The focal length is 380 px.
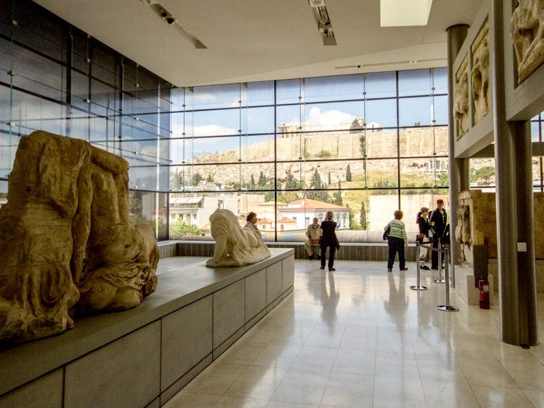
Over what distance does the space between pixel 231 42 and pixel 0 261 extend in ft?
34.3

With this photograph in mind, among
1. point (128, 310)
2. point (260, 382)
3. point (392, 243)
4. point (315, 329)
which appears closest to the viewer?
point (128, 310)

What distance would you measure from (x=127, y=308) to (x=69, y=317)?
0.54 metres

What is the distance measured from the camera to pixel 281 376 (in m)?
3.83

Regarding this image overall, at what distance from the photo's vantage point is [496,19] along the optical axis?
16.8ft

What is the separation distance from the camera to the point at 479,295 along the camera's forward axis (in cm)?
677

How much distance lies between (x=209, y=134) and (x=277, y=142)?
2980 millimetres

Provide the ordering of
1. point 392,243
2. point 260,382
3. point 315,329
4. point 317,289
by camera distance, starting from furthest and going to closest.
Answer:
point 392,243 → point 317,289 → point 315,329 → point 260,382

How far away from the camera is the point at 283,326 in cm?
554

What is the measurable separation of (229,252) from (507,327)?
3.90 metres

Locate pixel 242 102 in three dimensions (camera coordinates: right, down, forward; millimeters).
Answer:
(-1216, -4224, 15817)

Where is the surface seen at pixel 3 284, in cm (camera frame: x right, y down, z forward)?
(-161, 48, 232)

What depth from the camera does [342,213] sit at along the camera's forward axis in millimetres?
14762

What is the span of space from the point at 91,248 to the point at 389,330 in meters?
4.07

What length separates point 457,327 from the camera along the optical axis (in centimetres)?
543

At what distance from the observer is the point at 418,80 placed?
46.1 feet

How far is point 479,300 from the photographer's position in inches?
265

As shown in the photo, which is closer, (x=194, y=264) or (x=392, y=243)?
(x=194, y=264)

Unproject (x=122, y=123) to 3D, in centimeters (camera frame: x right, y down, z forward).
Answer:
(-486, -264, 1245)

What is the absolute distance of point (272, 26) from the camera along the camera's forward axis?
10362 mm

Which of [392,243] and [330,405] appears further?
[392,243]

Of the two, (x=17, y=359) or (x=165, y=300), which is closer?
(x=17, y=359)

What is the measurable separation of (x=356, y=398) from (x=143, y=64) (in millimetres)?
13086
